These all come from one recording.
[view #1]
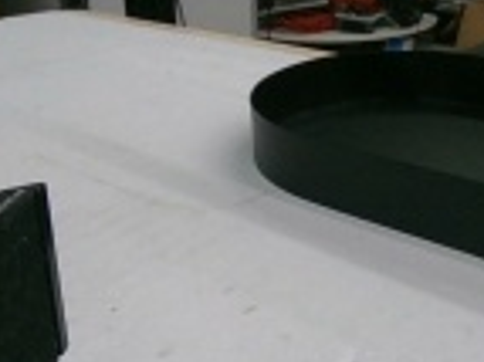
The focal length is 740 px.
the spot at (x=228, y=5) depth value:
109 inches
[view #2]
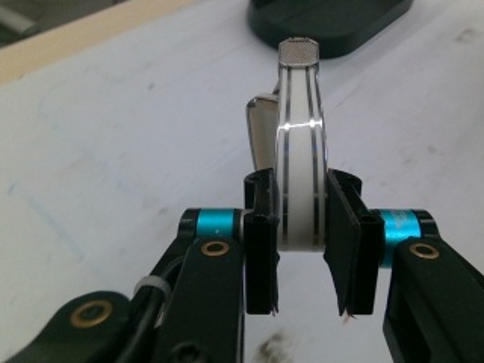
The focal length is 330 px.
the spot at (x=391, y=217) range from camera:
3 inches
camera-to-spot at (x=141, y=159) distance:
11 inches
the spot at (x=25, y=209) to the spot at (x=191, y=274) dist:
9 inches
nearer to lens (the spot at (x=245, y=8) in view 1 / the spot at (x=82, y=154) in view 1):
the spot at (x=82, y=154) in view 1
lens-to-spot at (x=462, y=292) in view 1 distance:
9 inches
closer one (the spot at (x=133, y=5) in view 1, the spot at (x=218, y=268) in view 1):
the spot at (x=218, y=268) in view 1
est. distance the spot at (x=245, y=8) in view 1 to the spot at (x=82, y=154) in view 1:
100 inches
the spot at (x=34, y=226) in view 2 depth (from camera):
10 inches
